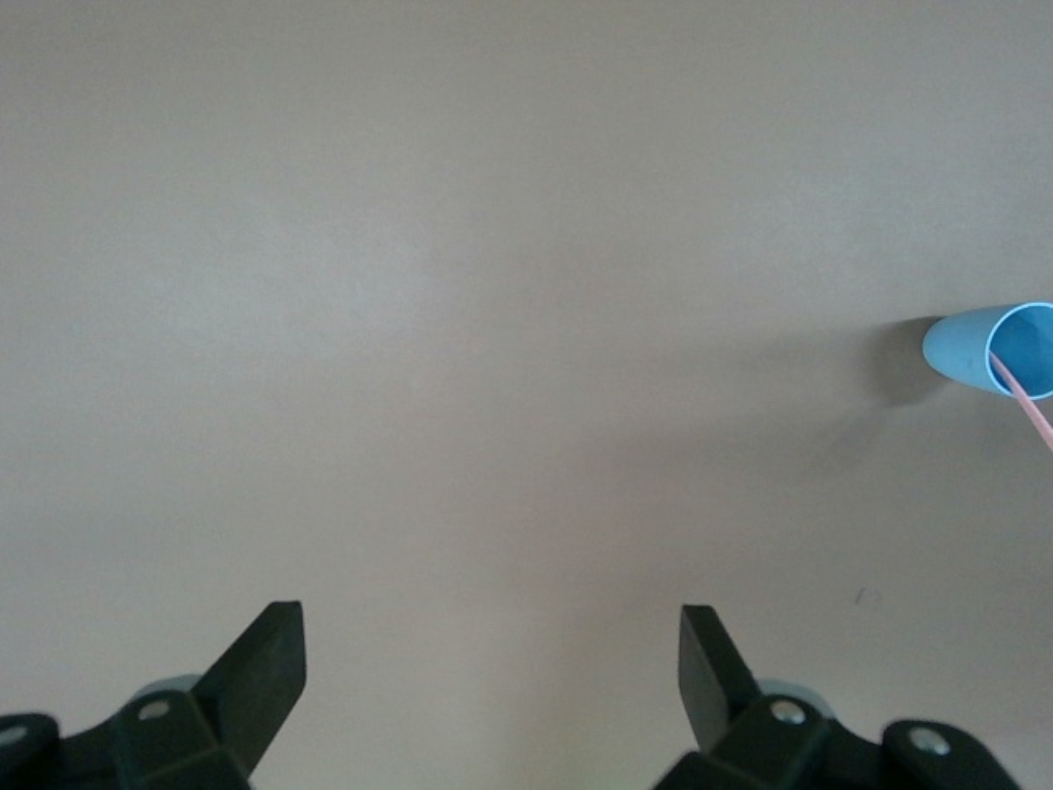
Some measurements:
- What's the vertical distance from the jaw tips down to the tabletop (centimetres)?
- approx. 44.9 centimeters
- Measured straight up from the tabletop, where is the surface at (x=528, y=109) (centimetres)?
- approx. 0.0 centimeters
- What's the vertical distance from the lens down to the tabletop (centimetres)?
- approx. 60.3 centimeters
